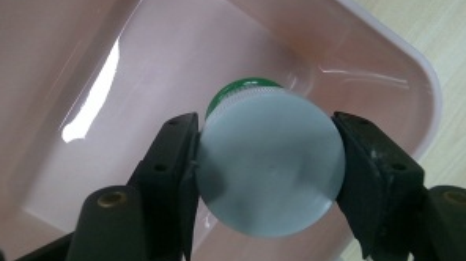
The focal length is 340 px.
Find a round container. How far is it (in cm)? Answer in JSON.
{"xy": [271, 148], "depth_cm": 8.9}
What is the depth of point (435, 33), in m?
0.245
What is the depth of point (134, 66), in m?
0.229
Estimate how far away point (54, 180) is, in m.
0.242
